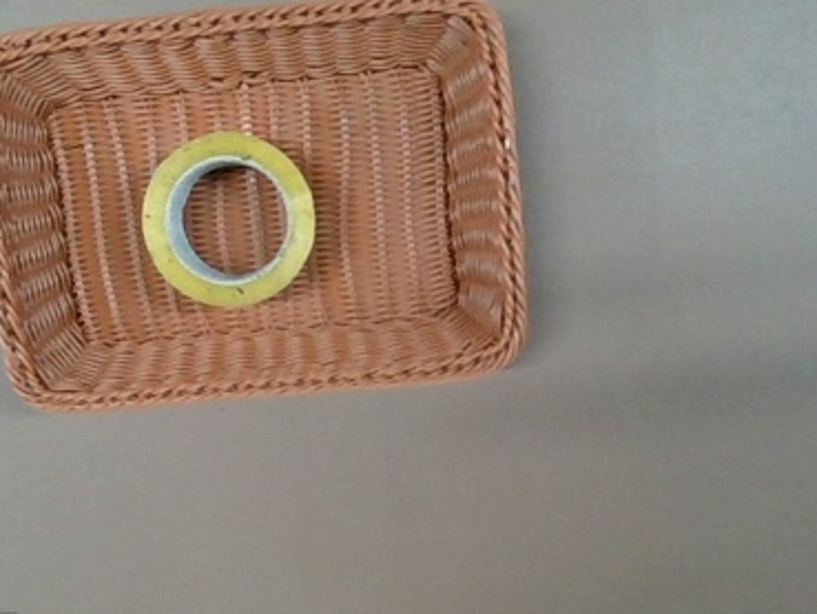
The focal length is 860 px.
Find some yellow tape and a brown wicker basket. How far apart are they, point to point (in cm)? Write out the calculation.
Yellow tape: pixel (215, 151), depth ≈ 54.6 cm
Brown wicker basket: pixel (381, 91), depth ≈ 59.2 cm
Offset across the image ≈ 12.0 cm
Depth offset = 59.2 − 54.6 = 4.6 cm
Total distance = √(offset across the image² + depth offset²) = √(12.0² + 4.6²) = 12.9 cm
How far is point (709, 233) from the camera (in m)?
0.61
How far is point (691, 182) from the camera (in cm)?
60.3
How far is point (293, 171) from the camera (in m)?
0.55
